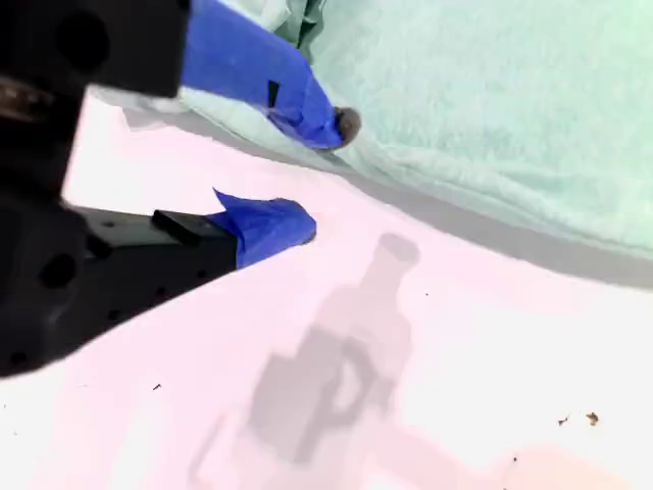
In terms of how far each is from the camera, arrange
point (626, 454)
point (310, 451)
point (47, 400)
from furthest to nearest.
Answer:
point (47, 400) > point (310, 451) > point (626, 454)

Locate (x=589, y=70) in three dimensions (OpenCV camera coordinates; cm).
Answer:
(7.3, -5.5, 13.7)

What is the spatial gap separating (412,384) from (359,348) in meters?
0.023

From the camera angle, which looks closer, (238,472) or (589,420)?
(589,420)

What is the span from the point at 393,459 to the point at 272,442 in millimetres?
48

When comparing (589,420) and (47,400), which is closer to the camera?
(589,420)

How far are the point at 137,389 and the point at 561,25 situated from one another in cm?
23.3

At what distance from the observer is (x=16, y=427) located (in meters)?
0.248

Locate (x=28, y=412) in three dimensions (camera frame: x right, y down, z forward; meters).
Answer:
(-0.174, 0.106, 0.245)

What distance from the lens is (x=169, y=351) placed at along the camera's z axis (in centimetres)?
20.2

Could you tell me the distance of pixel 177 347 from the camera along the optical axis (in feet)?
0.656

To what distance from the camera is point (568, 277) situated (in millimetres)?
129

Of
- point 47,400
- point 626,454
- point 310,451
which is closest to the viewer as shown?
point 626,454

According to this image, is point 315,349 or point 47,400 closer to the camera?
point 315,349

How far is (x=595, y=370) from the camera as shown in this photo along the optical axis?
4.76 inches

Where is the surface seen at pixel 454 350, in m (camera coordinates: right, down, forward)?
(0.033, 0.040, 0.140)

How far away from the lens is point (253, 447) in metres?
0.168

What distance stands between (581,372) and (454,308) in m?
0.039

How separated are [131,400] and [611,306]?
0.202 metres

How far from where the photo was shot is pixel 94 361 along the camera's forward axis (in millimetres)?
228

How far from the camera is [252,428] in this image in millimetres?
170

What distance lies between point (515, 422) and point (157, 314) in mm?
164

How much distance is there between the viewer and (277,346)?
17.3cm
